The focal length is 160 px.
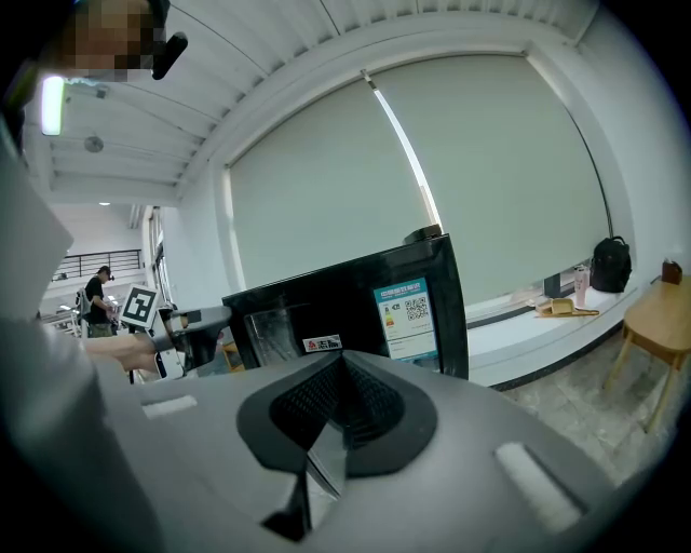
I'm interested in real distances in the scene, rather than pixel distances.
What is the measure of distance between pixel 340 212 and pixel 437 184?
632 millimetres

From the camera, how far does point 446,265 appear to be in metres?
0.168

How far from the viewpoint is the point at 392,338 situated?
19.7 cm

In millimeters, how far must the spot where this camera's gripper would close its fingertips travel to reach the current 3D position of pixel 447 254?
156

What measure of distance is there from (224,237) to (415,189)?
1.639m

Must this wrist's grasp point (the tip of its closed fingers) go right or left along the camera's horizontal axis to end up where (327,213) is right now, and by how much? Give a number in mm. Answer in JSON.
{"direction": "left", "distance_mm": 113}

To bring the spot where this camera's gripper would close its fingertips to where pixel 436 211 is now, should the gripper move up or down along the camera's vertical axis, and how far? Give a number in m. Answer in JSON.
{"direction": "up", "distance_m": 0.415}

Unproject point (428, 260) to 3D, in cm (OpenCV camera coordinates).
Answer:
(9.5, -1.4, 17.4)

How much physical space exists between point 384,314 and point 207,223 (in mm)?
1911

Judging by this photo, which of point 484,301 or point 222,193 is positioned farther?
point 222,193

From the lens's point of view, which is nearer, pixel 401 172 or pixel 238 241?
pixel 401 172

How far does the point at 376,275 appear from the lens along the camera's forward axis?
0.192 m

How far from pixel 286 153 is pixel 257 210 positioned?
544 mm

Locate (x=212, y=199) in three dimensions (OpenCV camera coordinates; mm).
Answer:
(-1315, -735, 1272)

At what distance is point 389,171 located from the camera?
912mm

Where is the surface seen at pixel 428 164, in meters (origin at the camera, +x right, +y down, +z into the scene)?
(0.496, -0.649, 0.807)

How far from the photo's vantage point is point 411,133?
801 mm

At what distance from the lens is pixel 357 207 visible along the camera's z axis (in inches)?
39.96

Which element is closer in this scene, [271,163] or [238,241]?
[271,163]

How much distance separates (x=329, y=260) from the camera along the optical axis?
3.711 feet

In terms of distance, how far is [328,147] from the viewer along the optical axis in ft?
3.330

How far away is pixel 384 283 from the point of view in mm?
191

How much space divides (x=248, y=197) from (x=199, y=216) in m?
0.714

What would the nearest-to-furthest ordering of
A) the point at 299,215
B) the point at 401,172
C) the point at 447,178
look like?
the point at 447,178 → the point at 401,172 → the point at 299,215

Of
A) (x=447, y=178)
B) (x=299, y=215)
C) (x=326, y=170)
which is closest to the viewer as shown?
(x=447, y=178)

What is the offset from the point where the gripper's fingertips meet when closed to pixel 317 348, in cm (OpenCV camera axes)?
(-3.2, 5.4, 11.3)

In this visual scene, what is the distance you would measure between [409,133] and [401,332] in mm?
1191
